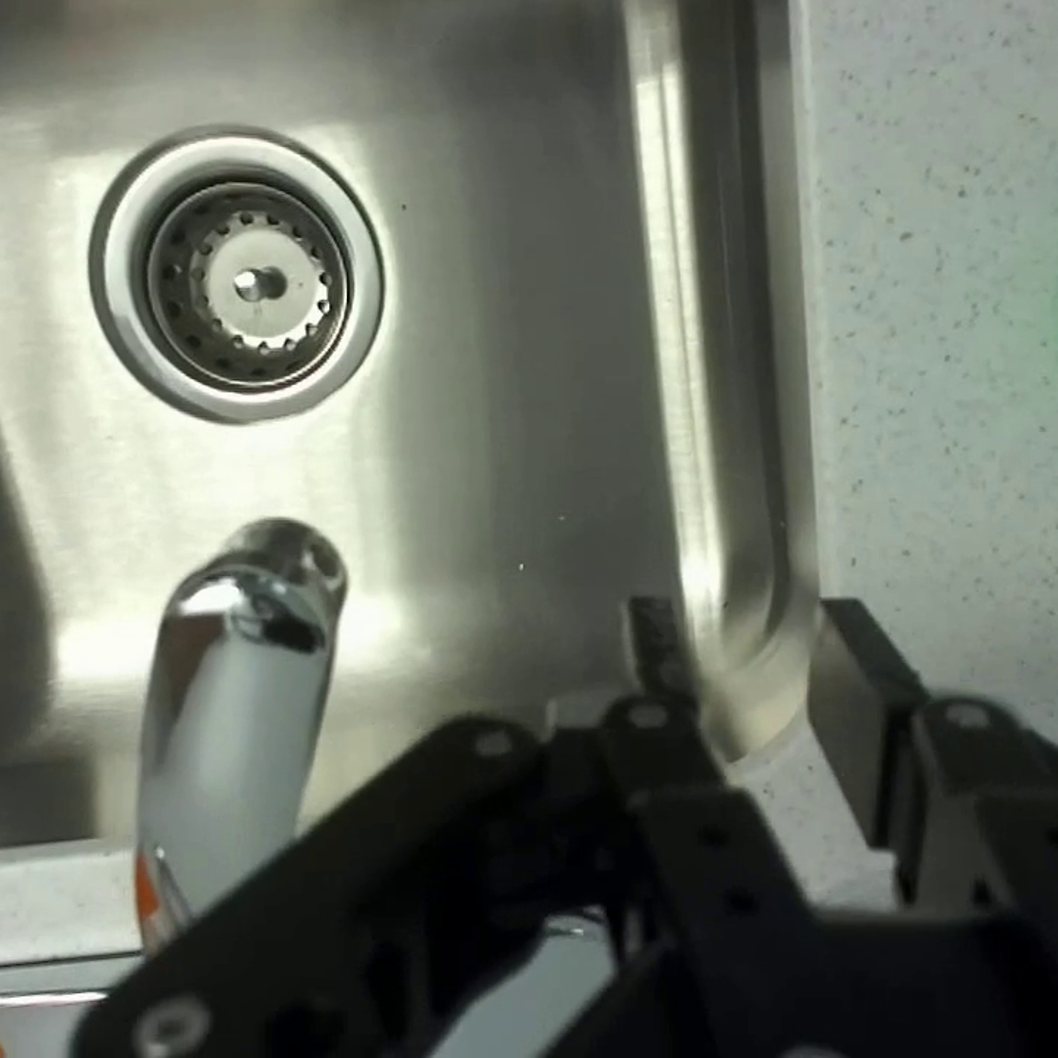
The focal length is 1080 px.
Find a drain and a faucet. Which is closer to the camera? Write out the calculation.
Drain: at (232, 244), depth ≈ 45.4 cm
Faucet: at (252, 612), depth ≈ 15.7 cm
Comparison: 15.7 < 45.4
Answer: faucet
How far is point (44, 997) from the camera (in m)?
0.339
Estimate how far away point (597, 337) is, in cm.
43.8
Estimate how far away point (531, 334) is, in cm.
44.4
